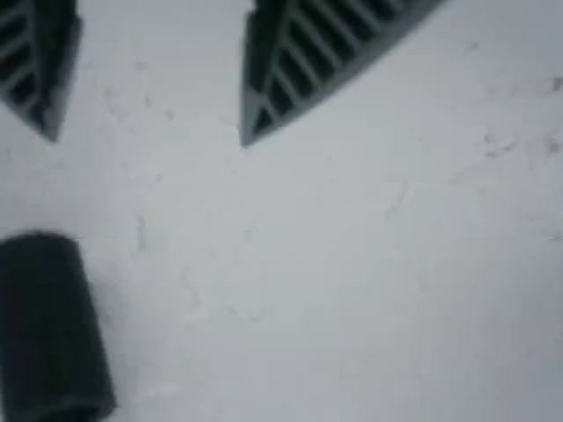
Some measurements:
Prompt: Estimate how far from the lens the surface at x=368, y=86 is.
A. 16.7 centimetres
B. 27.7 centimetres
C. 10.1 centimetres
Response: A

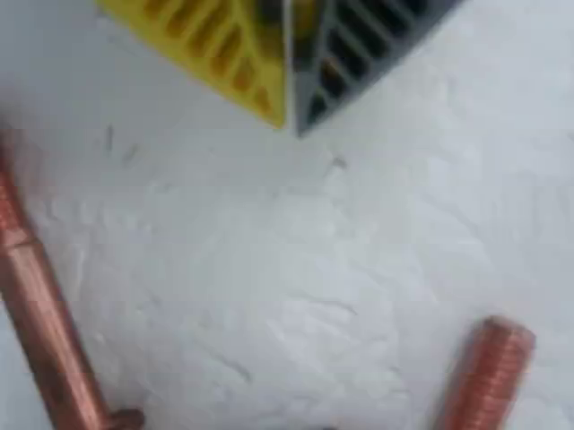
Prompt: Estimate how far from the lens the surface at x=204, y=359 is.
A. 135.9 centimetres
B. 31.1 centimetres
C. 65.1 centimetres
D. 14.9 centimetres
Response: D

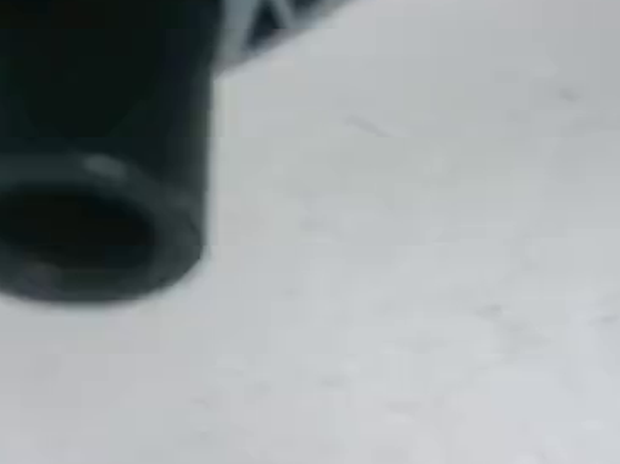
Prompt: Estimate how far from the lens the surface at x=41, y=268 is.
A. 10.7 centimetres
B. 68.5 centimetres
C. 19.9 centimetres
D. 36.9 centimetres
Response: A

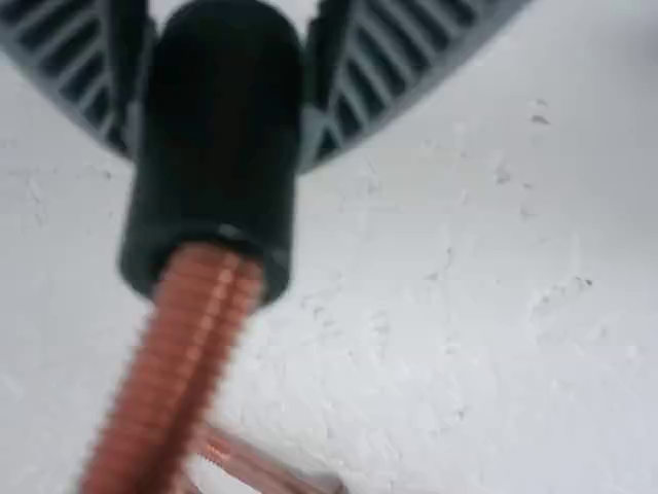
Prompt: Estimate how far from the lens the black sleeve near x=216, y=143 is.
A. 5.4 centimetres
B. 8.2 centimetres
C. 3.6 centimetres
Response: B

